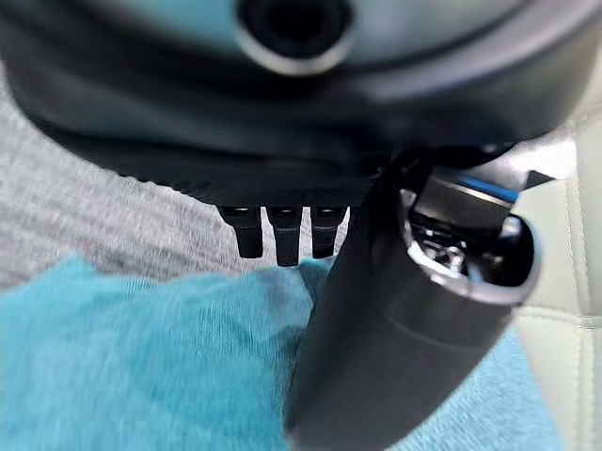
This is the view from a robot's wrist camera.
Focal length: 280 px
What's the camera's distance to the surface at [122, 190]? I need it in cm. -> 27.0
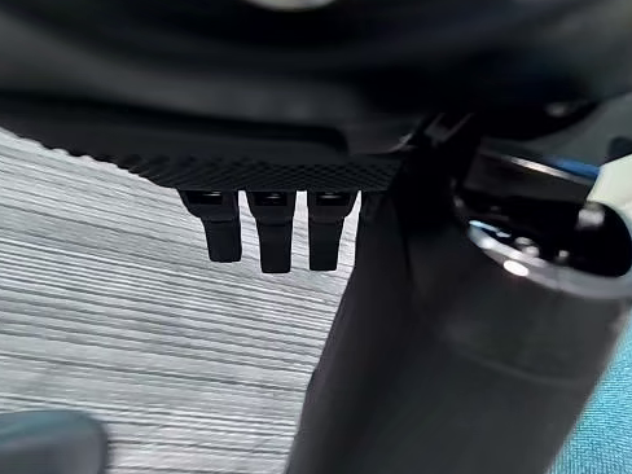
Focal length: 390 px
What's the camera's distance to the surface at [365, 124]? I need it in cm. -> 6.5
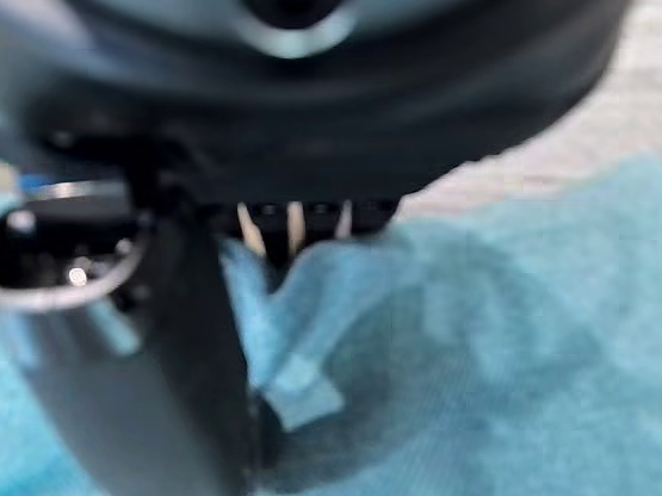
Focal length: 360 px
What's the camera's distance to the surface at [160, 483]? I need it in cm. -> 8.0
